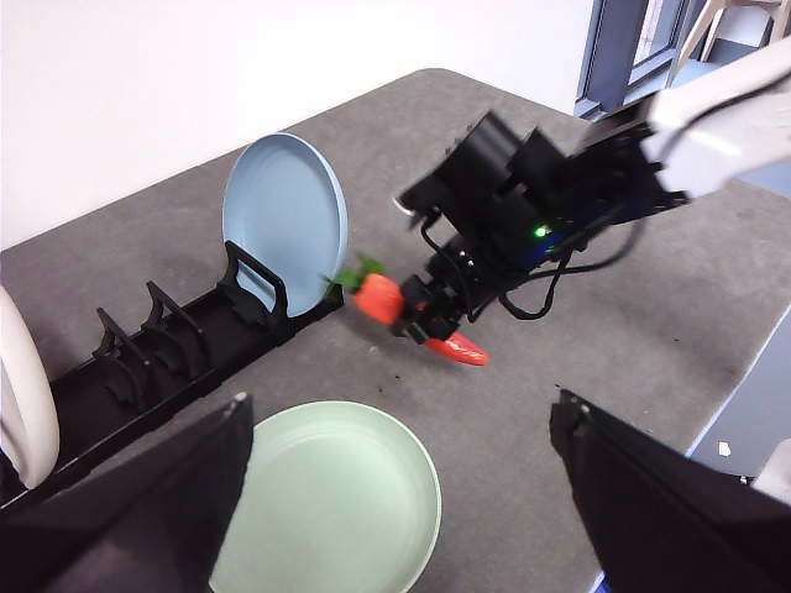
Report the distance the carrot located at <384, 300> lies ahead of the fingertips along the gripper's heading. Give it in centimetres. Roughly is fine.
38 centimetres more.
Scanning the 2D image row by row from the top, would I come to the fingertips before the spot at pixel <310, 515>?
Yes.
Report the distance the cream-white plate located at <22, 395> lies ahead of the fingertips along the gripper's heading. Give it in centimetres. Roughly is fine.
23 centimetres more.
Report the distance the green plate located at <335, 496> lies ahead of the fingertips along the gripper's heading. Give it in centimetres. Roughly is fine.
29 centimetres more.
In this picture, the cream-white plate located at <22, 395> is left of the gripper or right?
Left, judging by the image.
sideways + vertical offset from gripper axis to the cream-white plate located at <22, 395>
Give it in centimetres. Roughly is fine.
The gripper should go 27 centimetres left and 13 centimetres down.
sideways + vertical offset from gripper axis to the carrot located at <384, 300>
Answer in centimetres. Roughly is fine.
In the gripper's frame, pointing the fingers straight at the carrot located at <384, 300> calls for a shift of 2 centimetres left and 12 centimetres down.
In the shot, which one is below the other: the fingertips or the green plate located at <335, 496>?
The green plate located at <335, 496> appears below the fingertips in the shot.
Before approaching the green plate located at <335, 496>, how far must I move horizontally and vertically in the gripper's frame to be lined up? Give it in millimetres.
The sideways and vertical offset from the gripper's axis to the green plate located at <335, 496> is 60 millimetres left and 264 millimetres down.
